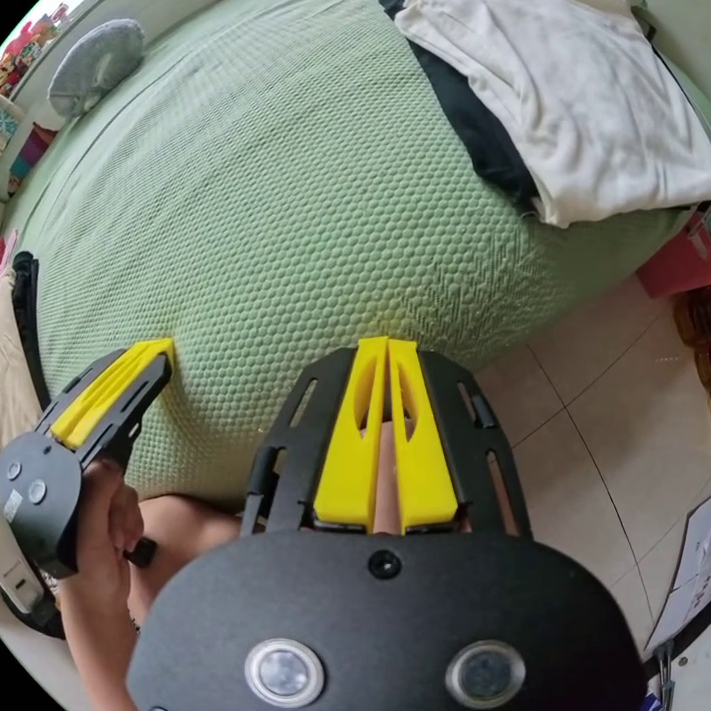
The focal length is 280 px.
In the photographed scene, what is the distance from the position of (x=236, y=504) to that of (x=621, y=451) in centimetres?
82.4

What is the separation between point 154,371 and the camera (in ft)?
0.592

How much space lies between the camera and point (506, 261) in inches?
6.37

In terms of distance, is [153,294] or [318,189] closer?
[318,189]

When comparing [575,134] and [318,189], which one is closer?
[575,134]

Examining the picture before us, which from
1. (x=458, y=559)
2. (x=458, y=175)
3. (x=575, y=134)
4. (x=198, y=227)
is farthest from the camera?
(x=198, y=227)

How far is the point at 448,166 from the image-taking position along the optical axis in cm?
15.9

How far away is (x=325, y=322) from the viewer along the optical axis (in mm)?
178

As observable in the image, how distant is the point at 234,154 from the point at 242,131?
1.12 inches

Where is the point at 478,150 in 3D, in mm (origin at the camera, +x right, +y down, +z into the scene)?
(79, -140, 146)

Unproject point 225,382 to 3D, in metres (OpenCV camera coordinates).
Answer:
(-0.096, 0.020, 0.195)

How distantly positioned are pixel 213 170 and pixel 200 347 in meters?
0.158

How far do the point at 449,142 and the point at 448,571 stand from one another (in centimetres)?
23.3

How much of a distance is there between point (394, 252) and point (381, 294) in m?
0.028

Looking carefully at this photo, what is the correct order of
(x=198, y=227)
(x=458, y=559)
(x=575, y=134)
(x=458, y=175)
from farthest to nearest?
(x=198, y=227) > (x=458, y=175) > (x=575, y=134) > (x=458, y=559)

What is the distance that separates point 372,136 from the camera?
0.174 m

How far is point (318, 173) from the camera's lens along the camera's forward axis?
0.181m

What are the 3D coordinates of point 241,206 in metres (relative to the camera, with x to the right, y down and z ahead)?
(-0.093, -0.115, 0.194)

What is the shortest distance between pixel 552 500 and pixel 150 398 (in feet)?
2.524

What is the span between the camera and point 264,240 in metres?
0.187

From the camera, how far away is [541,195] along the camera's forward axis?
0.124 m

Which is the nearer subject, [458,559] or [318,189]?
[458,559]

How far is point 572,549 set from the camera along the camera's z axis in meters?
0.472
